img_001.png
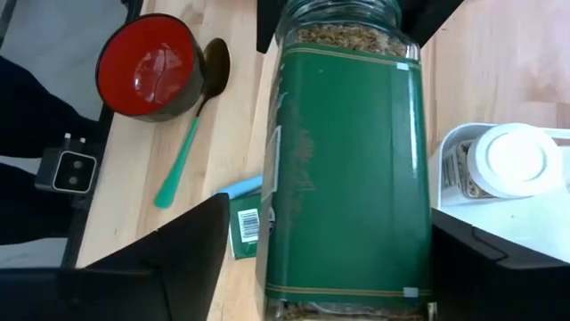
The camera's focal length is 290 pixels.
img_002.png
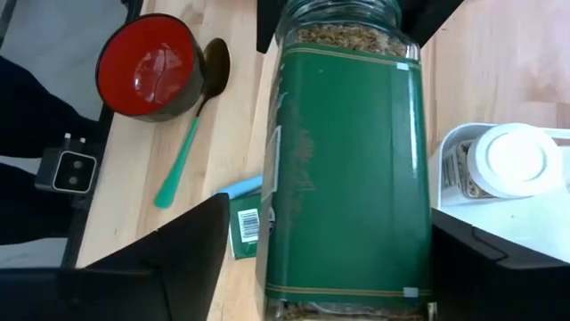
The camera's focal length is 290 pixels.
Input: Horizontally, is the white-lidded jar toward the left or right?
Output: right
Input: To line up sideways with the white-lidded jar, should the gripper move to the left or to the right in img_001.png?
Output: right
